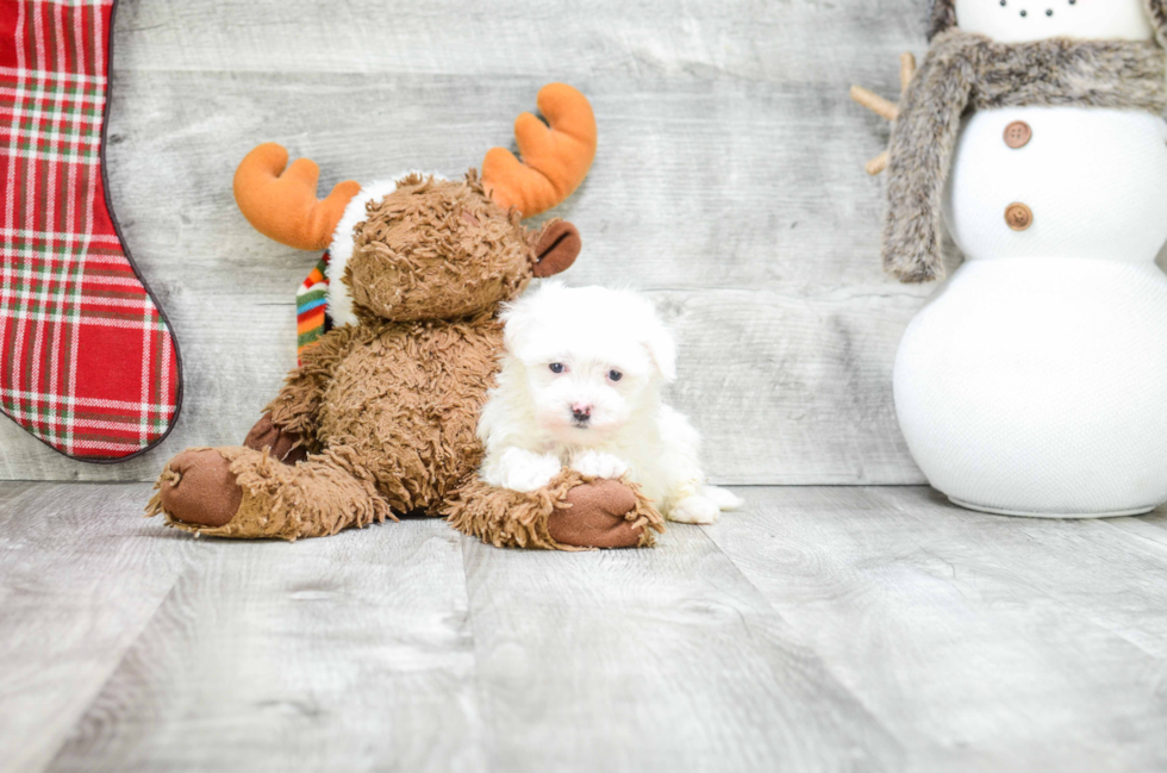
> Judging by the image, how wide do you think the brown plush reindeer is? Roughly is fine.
36 cm.
